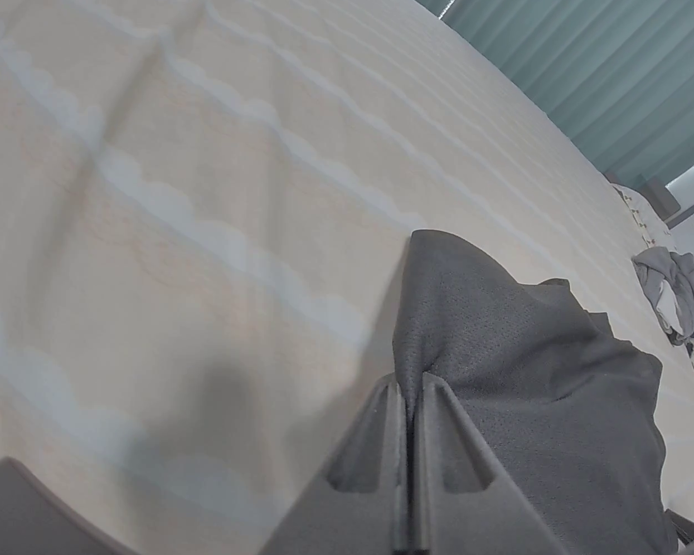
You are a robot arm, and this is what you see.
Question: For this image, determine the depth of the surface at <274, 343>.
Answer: 0.11 m

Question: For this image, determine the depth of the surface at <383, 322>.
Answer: 0.13 m

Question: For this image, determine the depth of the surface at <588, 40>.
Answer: 0.76 m

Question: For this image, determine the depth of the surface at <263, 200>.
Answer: 0.13 m

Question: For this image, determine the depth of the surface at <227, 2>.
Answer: 0.18 m

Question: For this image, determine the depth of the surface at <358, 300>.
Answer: 0.13 m

